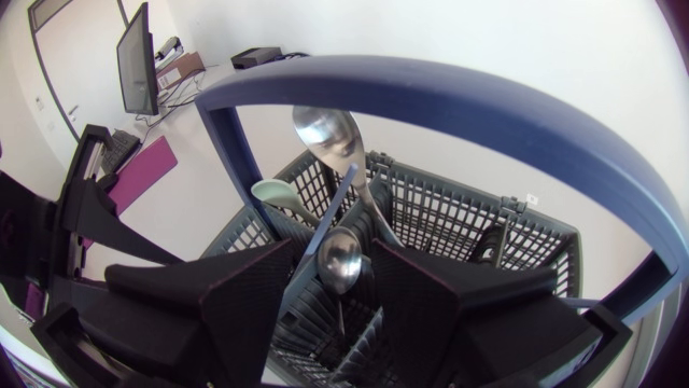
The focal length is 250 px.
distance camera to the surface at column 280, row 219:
16.1 cm
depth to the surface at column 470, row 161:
32.0 cm
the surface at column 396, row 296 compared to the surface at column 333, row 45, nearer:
the surface at column 396, row 296
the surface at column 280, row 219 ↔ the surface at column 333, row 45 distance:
71.3 cm
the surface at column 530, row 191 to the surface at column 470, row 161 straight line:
10.2 cm
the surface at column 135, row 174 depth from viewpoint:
48.1 cm
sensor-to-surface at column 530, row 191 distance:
25.9 cm
